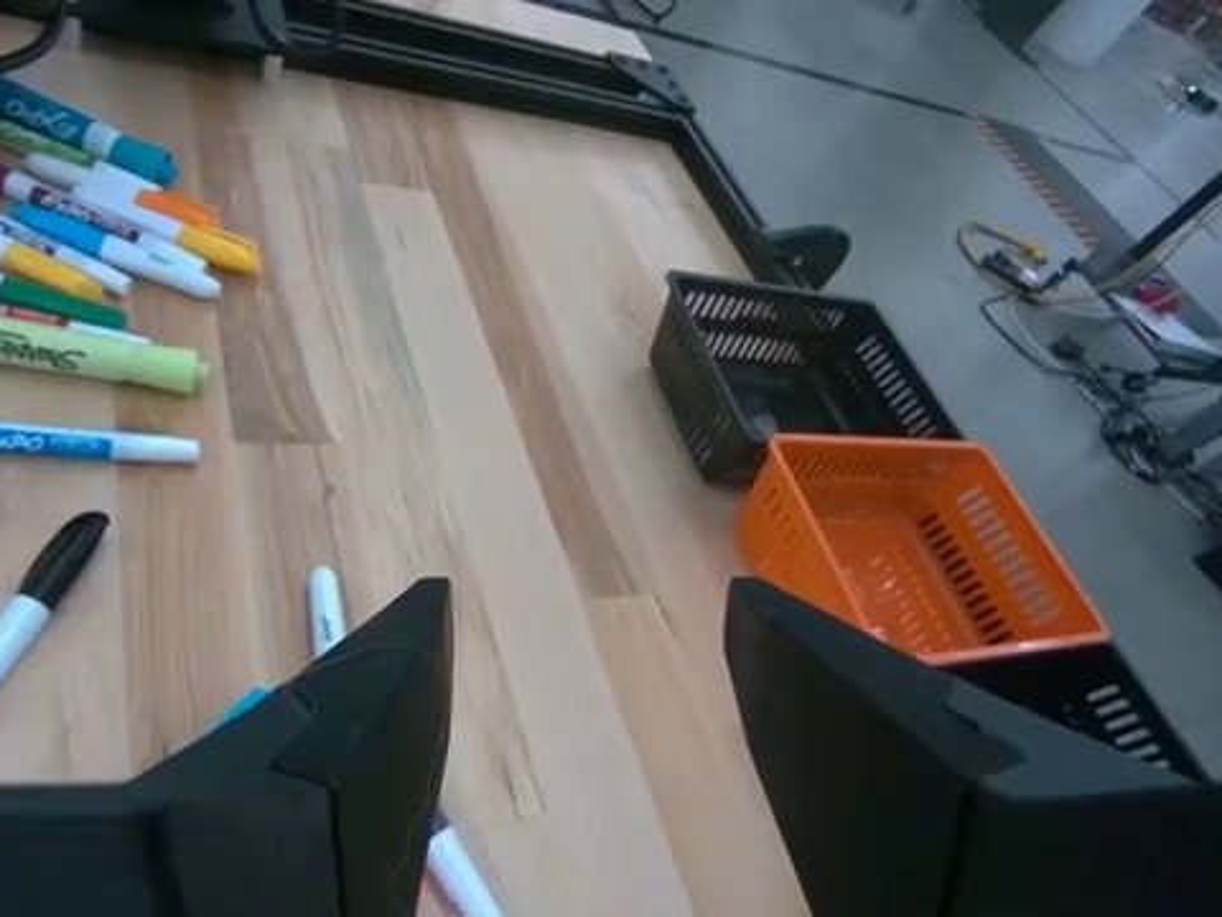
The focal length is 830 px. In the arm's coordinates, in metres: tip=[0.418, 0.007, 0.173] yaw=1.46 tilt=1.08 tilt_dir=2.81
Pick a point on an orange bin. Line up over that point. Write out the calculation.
Orange bin: pixel (884, 526)
Going straight down, the gripper lands at: (304, 893)
Gap right in the image ≈ 0.284 m
Gap up in the image ≈ 0.201 m
Image right, in the arm's axes = (cos(yaw), sin(yaw)) = (cos(1.46), sin(1.46)) = (0.111, 0.994)
Image up, in the arm's axes = (-sin(yaw), cos(yaw)) = (-0.994, 0.111)
Move = gap right × image right + gap up × image up = 0.284 × (0.111, 0.994) + 0.201 × (-0.994, 0.111) = (-0.168, 0.305) m
Goal = tip + move = (0.418, 0.007) + (-0.168, 0.305) = (0.250, 0.312) m
Distance to move = √((-0.168)² + 0.305²) = 0.348 m
Lined up before moving (within 0.02 m)? 0.348 ≥ 0.02, so no
